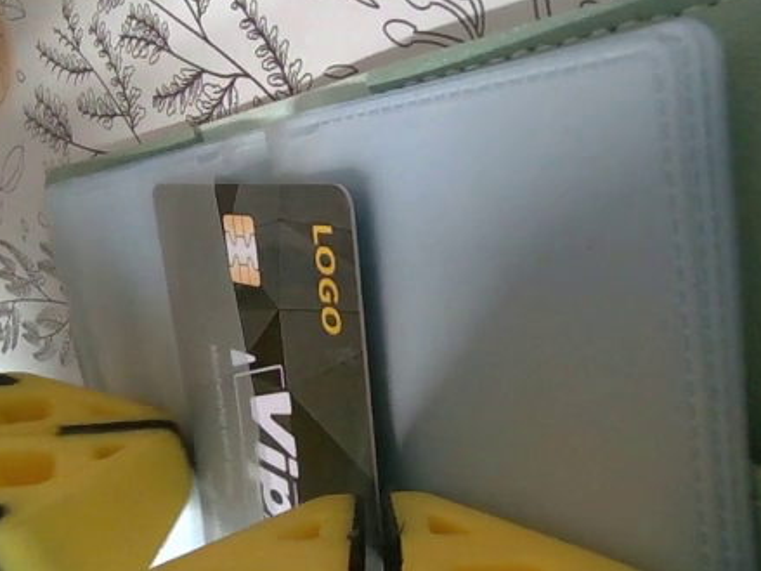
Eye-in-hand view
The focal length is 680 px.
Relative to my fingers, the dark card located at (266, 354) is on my left.
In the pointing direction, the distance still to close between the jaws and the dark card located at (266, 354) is 20 mm.
